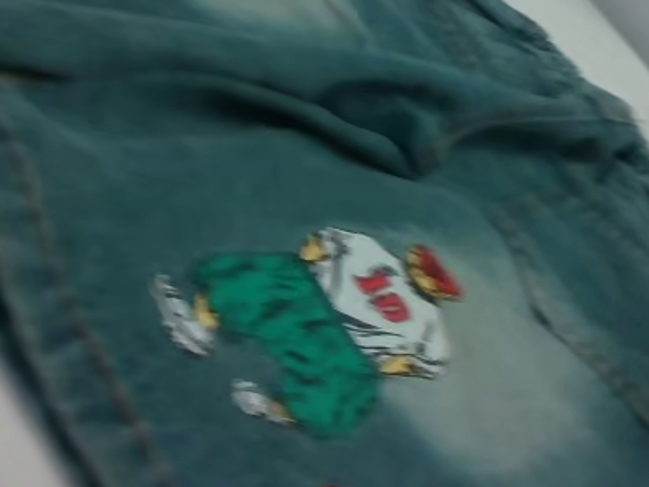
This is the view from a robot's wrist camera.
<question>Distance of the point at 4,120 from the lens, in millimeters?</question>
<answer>The depth is 243 millimeters.</answer>
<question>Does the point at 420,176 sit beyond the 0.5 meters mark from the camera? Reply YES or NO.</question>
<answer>NO</answer>
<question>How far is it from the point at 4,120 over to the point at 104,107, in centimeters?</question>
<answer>About 4.8 centimeters apart.</answer>
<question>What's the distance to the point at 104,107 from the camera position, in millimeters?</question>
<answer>287 millimeters, roughly.</answer>
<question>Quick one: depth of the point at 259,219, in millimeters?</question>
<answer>Depth: 314 millimeters.</answer>
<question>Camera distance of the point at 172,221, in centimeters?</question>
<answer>Somewhere near 27.9 centimeters.</answer>
